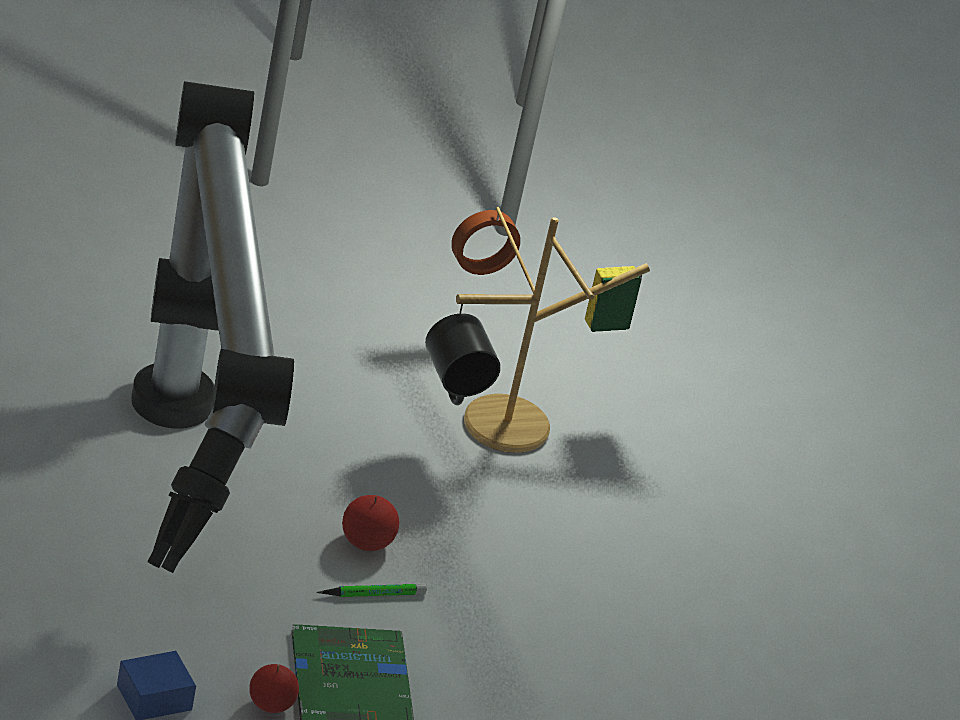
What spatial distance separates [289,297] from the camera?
478.8 centimetres

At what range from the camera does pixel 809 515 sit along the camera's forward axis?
15.077ft

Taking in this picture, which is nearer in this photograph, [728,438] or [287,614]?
[287,614]

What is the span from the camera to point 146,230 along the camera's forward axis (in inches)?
191.27

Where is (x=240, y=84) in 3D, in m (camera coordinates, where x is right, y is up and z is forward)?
(-0.379, 0.436, 5.226)

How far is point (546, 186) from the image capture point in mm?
5149

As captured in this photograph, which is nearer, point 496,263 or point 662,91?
point 496,263

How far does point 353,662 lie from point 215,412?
360mm

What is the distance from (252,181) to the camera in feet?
16.425

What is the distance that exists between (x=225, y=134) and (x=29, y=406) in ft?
1.579

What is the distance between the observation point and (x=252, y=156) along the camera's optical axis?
5067 millimetres

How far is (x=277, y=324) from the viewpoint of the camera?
186.21 inches

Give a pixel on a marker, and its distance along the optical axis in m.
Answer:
[377, 590], 4.282 m

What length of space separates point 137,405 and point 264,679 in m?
0.593

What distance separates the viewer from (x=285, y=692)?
4046 millimetres

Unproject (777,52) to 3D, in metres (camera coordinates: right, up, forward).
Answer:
(0.506, 0.523, 5.616)

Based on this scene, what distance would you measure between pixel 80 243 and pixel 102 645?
2.846 ft

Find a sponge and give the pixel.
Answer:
(612, 301)

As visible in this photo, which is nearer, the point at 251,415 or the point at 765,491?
the point at 251,415
